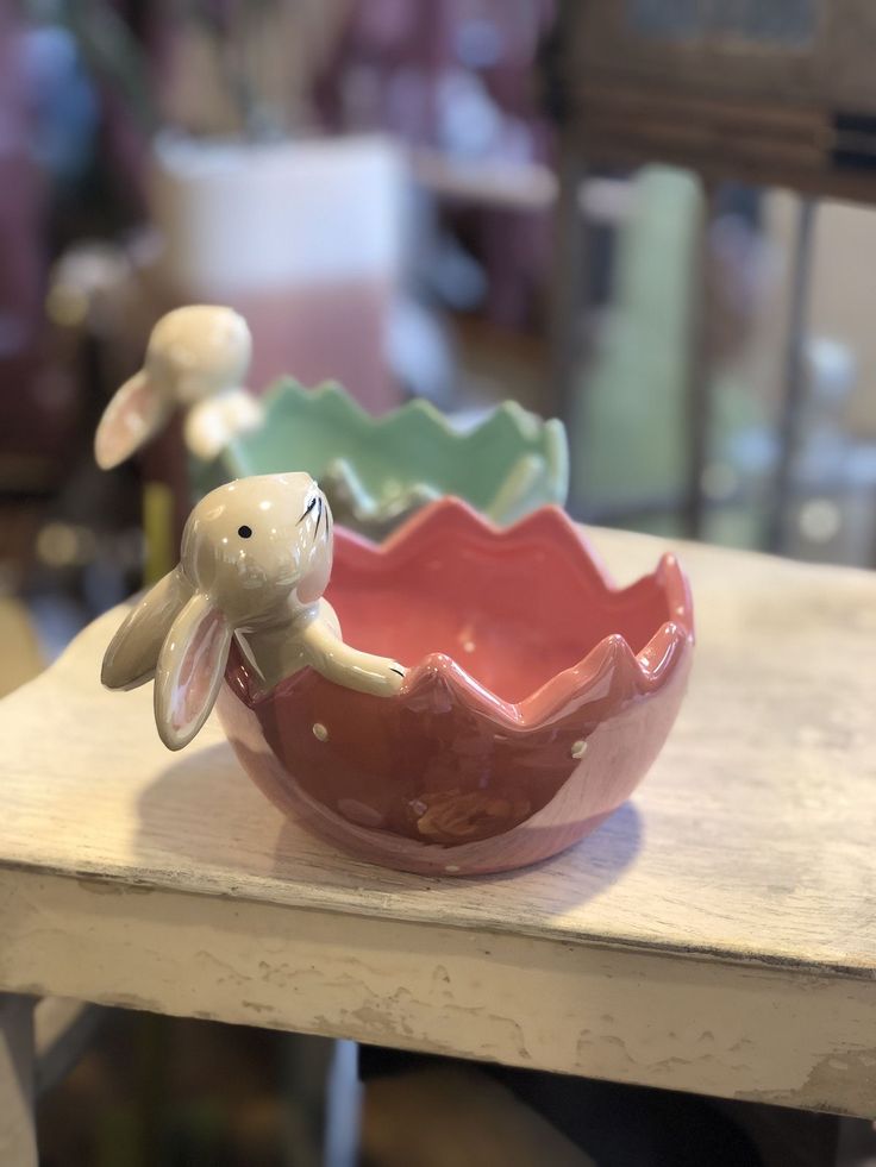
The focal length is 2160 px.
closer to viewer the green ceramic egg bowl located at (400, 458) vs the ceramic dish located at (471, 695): The ceramic dish.
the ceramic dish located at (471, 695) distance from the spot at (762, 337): 52.5 cm.
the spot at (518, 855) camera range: 58.0 cm.
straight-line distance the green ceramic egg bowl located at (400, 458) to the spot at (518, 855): 22.7 cm.
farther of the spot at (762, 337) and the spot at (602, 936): The spot at (762, 337).
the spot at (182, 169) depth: 112.7 cm.
